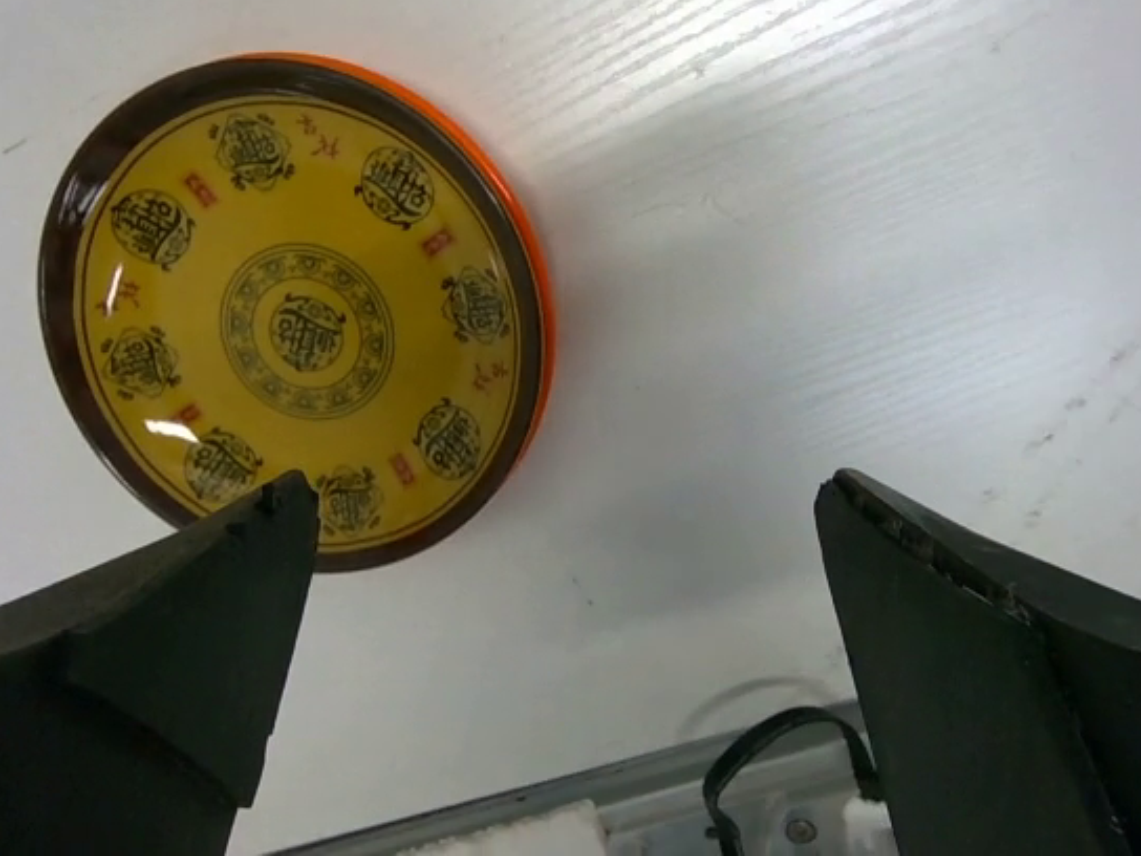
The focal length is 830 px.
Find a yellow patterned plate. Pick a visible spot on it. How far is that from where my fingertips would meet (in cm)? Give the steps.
Where the fingertips would meet: at (563, 488), depth ≈ 14.9 cm
Yellow patterned plate: at (292, 277), depth ≈ 23.9 cm
Forward = object depth - fingertip depth = 23.9 - 14.9 = 9.0 cm
Right of the fingertips ≈ -8.0 cm
Down from the fingertips ≈ -4.7 cm
Total distance = sqrt(forward^2 + right^2 + down^2) = sqrt(9.0^2 + (-8.0)^2 + (-4.7)^2) = 12.9 cm
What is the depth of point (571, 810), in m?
0.295
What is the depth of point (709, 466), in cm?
25.2
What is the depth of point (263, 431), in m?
0.254
